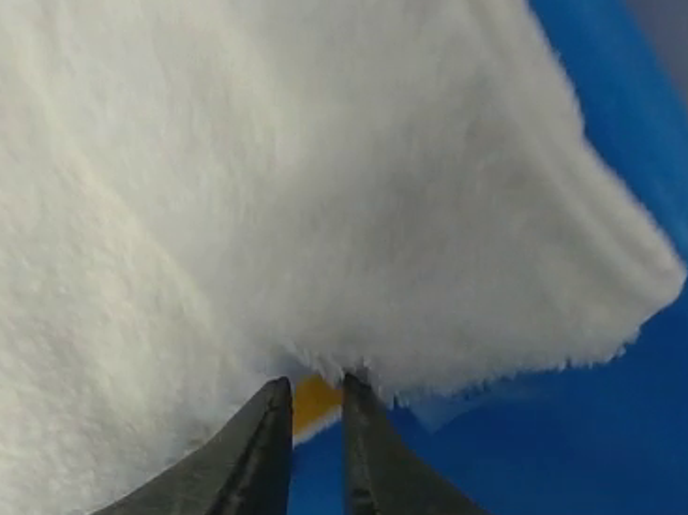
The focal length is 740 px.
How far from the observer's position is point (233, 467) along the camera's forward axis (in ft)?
0.315

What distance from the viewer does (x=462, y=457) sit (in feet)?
0.598

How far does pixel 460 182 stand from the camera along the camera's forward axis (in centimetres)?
13.7

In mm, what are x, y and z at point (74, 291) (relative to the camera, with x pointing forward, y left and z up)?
(142, 52, -7)

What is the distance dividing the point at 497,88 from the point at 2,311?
9.9 cm

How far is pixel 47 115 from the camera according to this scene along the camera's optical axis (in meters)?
0.141

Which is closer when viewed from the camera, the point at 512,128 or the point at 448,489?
the point at 448,489

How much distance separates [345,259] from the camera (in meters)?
0.142

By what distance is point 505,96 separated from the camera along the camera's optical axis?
0.131 meters

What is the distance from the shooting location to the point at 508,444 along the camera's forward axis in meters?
0.179

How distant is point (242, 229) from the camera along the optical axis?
0.144 m

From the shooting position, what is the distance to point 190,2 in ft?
0.460

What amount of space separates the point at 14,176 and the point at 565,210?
10.2cm

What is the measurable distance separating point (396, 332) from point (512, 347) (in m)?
0.023

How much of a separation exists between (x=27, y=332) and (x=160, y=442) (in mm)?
34

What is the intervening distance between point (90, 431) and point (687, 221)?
0.383ft

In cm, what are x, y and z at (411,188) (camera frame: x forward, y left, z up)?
(13.9, -1.3, 1.3)

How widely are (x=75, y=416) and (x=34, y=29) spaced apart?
73mm

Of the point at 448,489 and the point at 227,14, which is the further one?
the point at 227,14

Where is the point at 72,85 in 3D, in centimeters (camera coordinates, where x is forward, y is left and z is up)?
(14.1, 5.1, 3.2)
